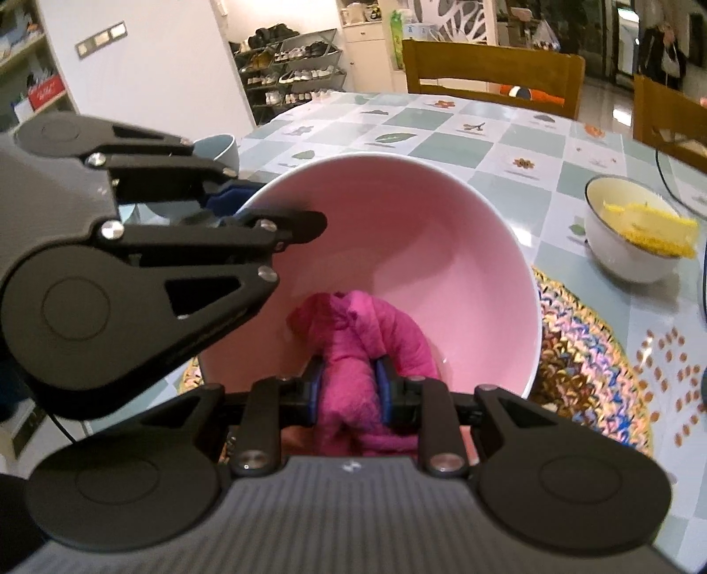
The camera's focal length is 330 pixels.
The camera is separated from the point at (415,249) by 16 cm.
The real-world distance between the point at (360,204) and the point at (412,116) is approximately 47 cm.
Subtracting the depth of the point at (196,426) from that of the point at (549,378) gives 12 cm.
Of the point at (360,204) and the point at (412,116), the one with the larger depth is the point at (412,116).
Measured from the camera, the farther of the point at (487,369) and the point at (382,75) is the point at (382,75).
